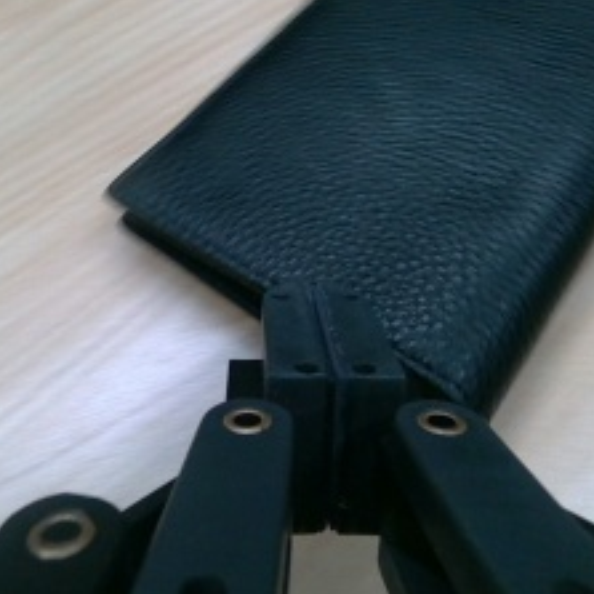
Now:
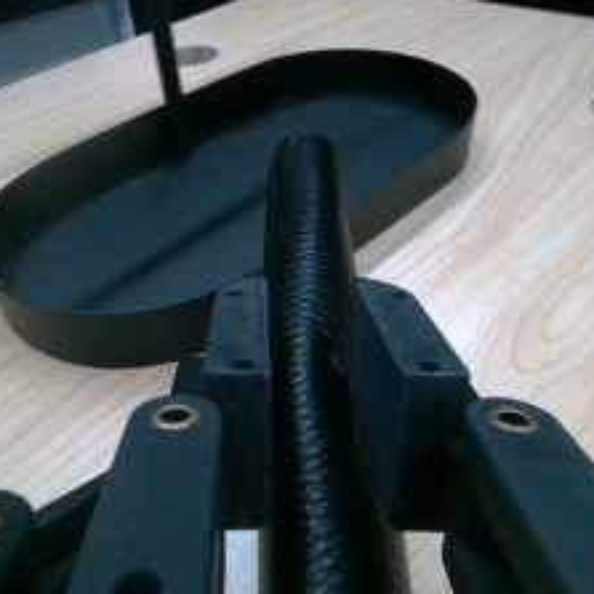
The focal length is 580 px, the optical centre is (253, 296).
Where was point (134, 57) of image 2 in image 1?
out of view
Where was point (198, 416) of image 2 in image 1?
on the gripper
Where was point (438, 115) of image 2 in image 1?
out of view
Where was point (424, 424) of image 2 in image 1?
on the gripper
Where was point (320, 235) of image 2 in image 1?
moved
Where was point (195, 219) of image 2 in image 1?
out of view
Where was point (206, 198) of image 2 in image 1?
out of view
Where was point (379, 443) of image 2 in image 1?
on the gripper
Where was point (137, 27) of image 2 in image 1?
out of view
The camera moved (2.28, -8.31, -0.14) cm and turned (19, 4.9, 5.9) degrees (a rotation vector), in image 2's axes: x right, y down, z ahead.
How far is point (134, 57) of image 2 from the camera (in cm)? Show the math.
Match in image 1: out of view, so can't triangulate
Depth ≈ 51.1 cm
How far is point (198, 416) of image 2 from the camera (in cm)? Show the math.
Match in image 1: it moves with the camera, so can't triangulate
Depth ≈ 7.0 cm
